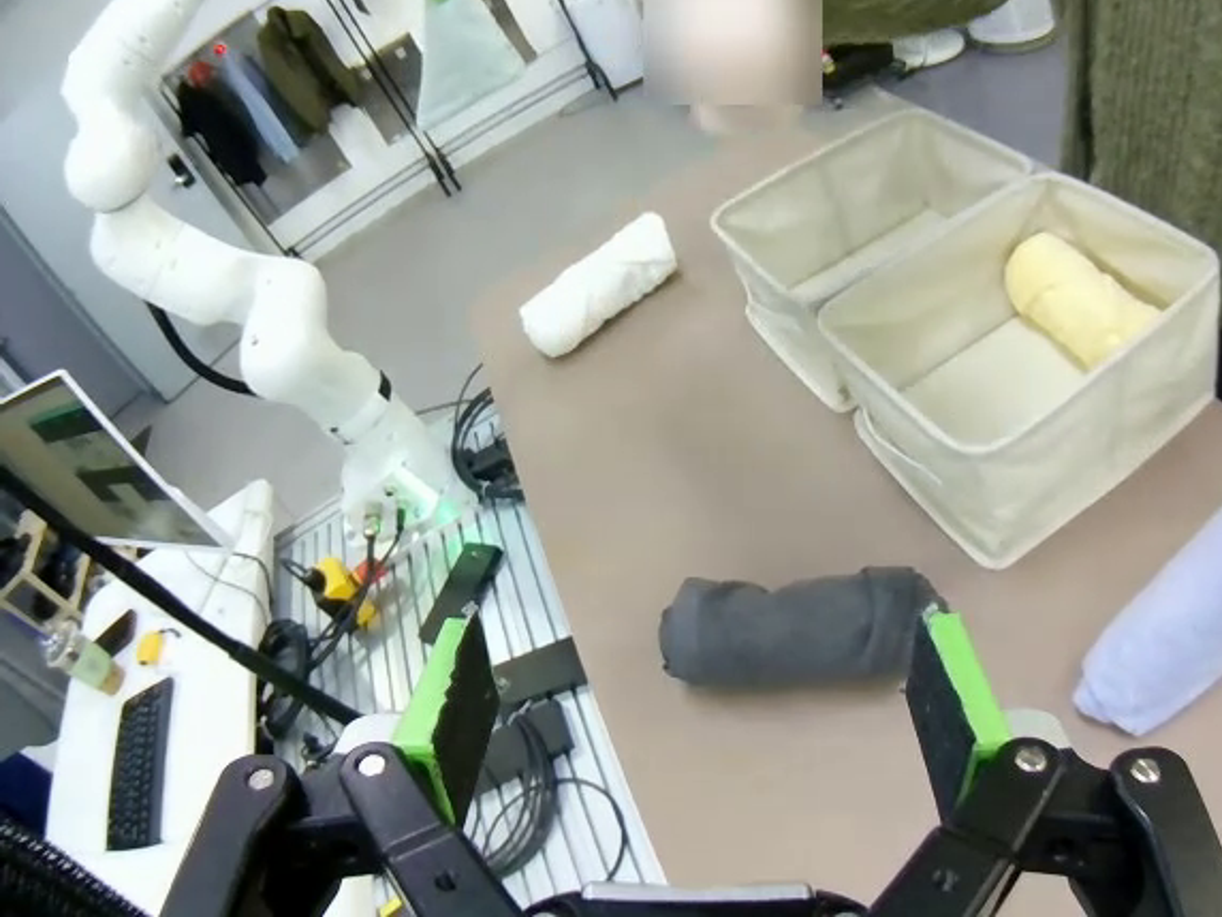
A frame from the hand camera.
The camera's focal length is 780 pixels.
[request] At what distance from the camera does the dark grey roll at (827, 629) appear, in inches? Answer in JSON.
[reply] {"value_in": 20.1}
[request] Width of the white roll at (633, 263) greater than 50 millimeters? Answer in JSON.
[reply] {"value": true}
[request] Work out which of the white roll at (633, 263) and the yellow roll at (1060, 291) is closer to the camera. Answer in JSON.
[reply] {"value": "yellow roll"}
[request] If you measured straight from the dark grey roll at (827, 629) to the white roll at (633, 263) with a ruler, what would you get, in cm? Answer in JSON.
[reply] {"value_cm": 57.5}
